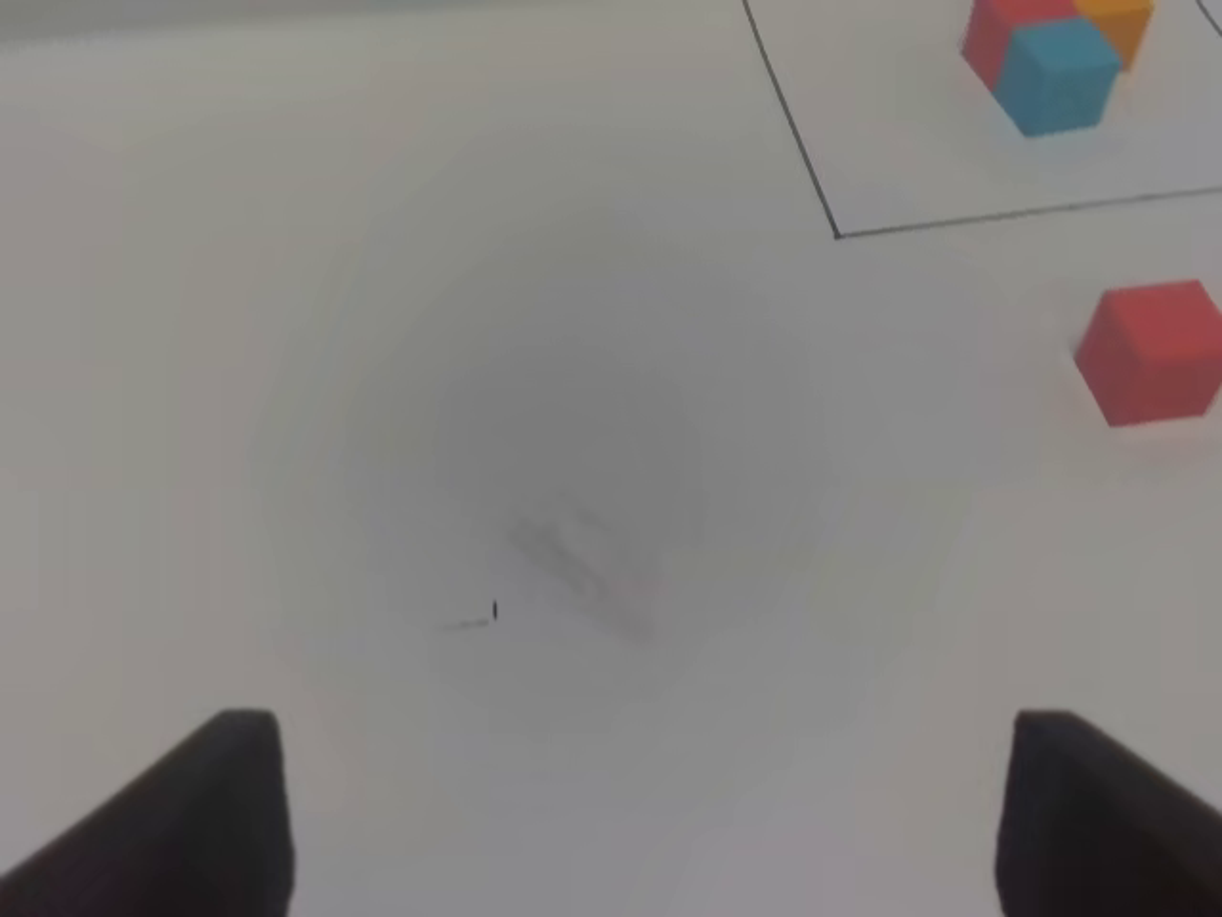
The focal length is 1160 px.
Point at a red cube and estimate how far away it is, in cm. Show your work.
Pixel: (1150, 350)
Endpoints: (1142, 287), (1158, 420)
Apparent size = √((1158 − 1142)² + (420 − 287)²) = 134 px
Real size ≈ 5.1 cm
Depth = focal length × real size ÷ apparent size = 1160 × 5.1 ÷ 134 = 44.1 cm
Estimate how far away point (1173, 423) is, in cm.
45.1
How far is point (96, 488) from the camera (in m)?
0.448
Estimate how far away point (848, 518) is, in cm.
42.7
